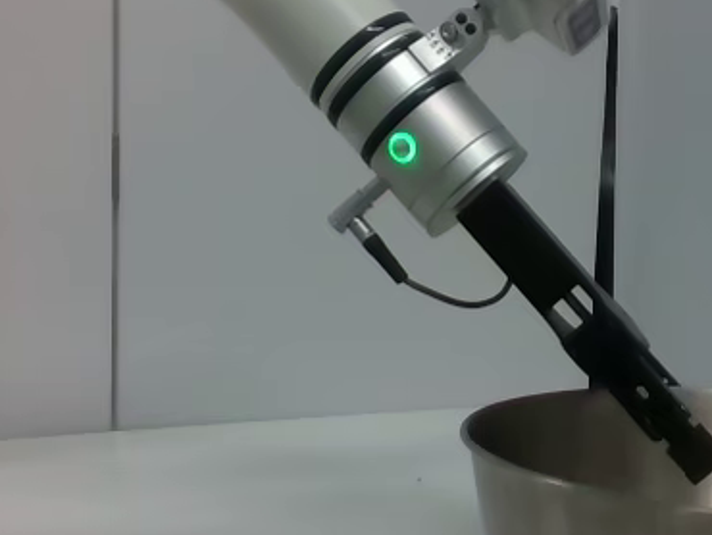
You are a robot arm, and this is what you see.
Check whether the spot at <672, 164> lies at a greater depth than the spot at <628, 380>. (Y/N) Y.
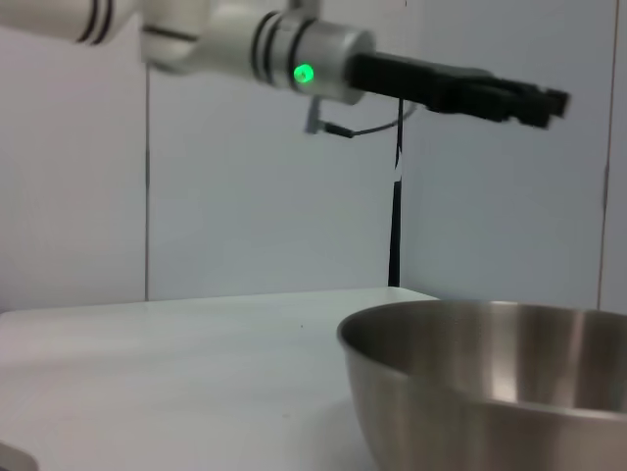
Check whether the bowl at <489, 384> lies at a greater depth than the spot at <114, 345>. (Y/N) N.
